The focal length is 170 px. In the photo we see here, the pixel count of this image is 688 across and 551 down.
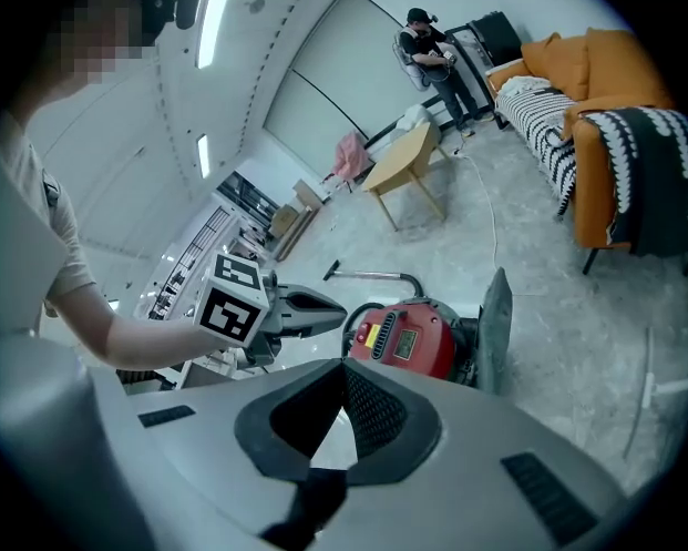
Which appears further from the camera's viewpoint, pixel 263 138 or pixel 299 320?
pixel 263 138

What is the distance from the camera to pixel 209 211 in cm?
544.6

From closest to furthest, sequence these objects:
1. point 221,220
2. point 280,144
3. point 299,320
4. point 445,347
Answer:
point 299,320 < point 445,347 < point 280,144 < point 221,220

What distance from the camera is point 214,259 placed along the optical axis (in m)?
0.16

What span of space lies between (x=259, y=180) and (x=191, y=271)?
4.45 m

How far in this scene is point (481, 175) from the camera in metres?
0.95

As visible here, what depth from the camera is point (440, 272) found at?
84.7 centimetres

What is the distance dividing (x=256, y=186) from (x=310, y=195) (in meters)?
2.47

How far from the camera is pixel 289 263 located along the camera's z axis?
3508 millimetres

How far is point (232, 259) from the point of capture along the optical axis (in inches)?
7.16

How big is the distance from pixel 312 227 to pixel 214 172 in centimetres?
288.9

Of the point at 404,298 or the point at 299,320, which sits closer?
the point at 299,320

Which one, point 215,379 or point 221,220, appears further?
point 221,220

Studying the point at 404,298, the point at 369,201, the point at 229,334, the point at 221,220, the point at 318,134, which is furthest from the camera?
the point at 221,220

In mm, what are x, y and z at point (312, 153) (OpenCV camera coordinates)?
(-723, -2908, 3460)

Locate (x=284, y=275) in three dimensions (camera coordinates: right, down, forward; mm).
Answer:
(-1204, -2, 3256)

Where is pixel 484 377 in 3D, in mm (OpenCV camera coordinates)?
(235, 167, 204)

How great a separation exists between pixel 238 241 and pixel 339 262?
240.23 inches

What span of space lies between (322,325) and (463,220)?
3.646 ft

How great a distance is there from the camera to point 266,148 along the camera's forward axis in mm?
3565

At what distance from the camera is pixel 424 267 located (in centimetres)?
94.3

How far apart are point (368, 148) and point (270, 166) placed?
300.5 cm

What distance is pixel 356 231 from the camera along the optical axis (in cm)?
195.4
